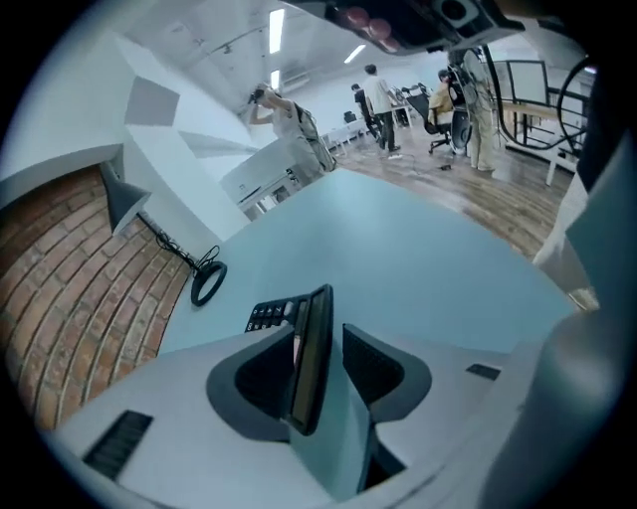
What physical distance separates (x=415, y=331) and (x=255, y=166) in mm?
1288

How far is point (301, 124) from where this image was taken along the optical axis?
1.154 m

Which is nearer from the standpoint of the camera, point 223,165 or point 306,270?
point 306,270

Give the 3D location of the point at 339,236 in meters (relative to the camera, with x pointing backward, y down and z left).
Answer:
(-0.248, -0.027, -0.035)

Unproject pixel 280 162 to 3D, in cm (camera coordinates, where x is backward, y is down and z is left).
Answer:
(-102.9, -69.0, 29.5)

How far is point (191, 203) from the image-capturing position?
1.668ft

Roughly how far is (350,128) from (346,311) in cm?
542.9

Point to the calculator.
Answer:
(271, 314)

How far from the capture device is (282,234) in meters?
0.352

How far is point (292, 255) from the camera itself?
0.272 metres

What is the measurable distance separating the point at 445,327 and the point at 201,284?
54.0cm

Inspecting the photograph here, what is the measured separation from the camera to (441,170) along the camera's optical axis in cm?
148.5

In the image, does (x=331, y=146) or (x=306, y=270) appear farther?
(x=331, y=146)

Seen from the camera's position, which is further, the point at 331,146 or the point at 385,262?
the point at 331,146

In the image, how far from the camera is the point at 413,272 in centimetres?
14.7

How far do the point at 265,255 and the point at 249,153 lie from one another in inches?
154.10

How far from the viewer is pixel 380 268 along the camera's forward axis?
171 mm

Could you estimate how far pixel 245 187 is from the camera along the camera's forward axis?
1071 mm
